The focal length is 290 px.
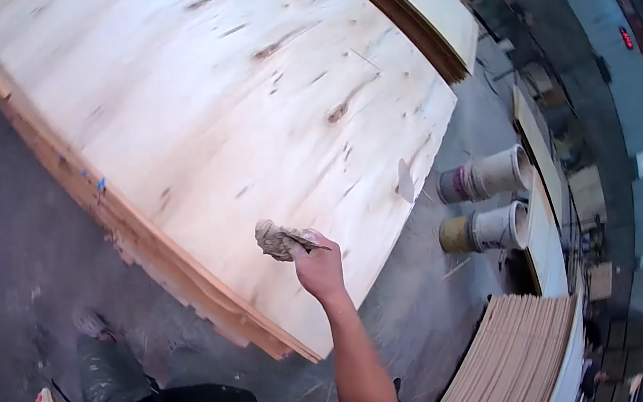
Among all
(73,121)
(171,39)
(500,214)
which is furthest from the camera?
(500,214)

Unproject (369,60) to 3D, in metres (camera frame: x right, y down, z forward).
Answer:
(0.192, -0.501, 0.951)

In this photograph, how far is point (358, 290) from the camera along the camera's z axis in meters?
0.755

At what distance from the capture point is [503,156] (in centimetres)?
158.8

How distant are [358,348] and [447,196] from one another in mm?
1974

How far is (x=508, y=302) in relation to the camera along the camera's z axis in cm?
196.2

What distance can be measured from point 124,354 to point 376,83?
1.166 m

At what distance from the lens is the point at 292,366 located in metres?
1.313

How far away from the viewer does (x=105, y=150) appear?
49.5 cm

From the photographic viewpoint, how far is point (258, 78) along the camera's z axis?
71.9 centimetres

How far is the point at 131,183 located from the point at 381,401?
2.082ft

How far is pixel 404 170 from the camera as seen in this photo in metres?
0.921

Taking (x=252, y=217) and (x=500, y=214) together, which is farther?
(x=500, y=214)

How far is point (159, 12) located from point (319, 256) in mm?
769

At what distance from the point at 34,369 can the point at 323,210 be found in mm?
1518

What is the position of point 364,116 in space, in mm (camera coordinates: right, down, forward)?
(141, -262, 880)

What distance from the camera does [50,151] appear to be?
47.7cm

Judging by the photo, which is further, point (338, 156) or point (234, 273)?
point (338, 156)

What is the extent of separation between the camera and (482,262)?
2.266 meters

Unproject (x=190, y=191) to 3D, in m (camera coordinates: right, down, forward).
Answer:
(-0.281, -0.023, 0.584)

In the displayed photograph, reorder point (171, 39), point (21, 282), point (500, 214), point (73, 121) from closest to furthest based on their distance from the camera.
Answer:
1. point (73, 121)
2. point (171, 39)
3. point (21, 282)
4. point (500, 214)

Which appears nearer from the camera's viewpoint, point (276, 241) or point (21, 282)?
point (276, 241)

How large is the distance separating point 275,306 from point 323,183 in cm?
33.2
